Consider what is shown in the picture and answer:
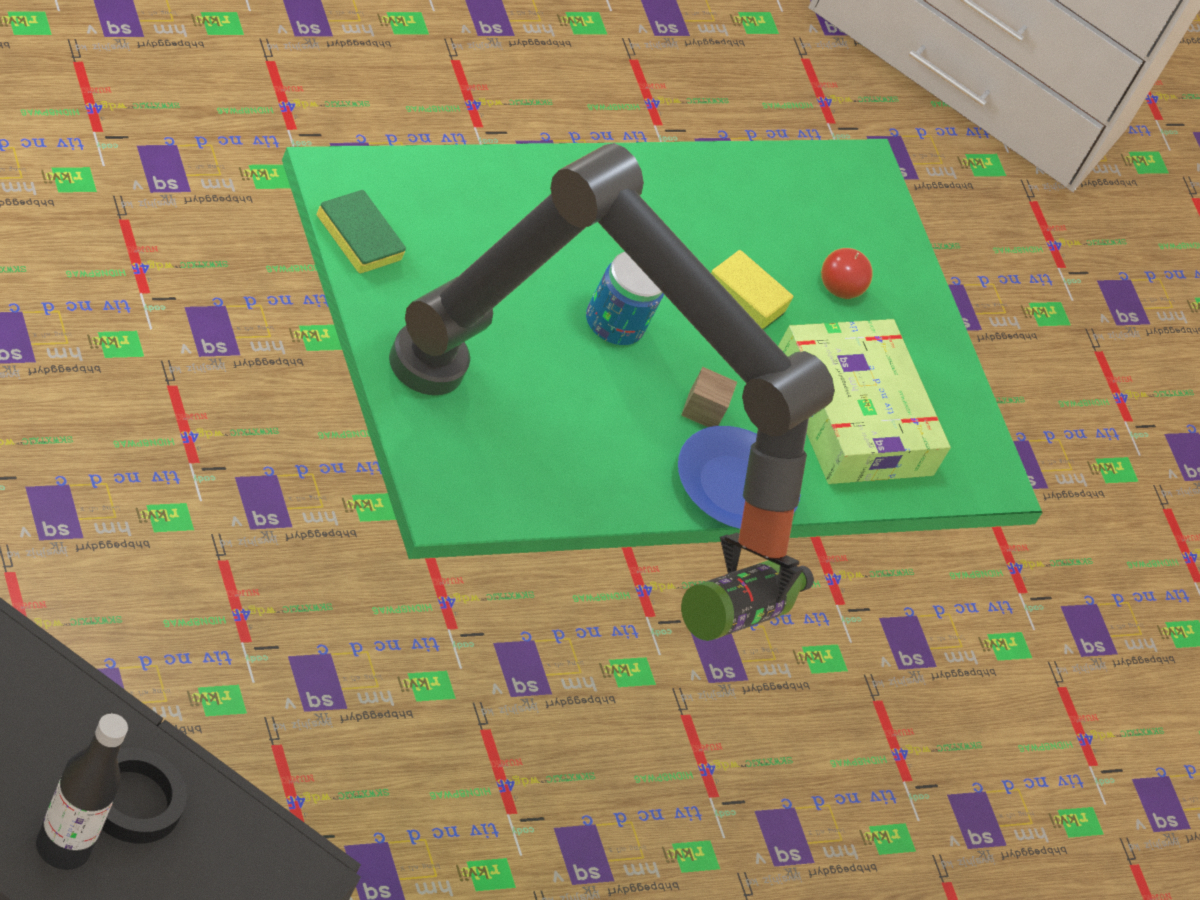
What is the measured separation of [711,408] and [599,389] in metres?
0.144

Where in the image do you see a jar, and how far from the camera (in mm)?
(623, 302), 5549 mm

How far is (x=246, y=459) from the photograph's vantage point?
643.0 cm

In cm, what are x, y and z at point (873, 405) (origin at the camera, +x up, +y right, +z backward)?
(5.7, 34.9, -560.8)

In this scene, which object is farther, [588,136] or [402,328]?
[588,136]

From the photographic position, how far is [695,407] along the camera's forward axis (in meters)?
5.559

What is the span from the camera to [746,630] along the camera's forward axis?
6534mm

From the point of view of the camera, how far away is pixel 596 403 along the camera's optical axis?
5543 millimetres

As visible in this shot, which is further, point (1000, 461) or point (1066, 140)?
point (1066, 140)

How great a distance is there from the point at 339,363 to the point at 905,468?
1.269 metres

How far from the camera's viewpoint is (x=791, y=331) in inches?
222.21

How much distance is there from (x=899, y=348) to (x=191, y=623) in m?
1.165

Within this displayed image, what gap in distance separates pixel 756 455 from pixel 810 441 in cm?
47.6

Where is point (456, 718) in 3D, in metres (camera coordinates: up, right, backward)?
(-0.383, -0.205, -6.262)

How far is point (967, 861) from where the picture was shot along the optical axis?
20.993ft

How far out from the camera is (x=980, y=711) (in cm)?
658.3

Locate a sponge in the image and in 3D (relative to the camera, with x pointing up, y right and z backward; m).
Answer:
(361, 231), at (0.277, -0.302, -5.561)

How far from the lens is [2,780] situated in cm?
470.9

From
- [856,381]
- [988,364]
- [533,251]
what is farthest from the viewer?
[988,364]
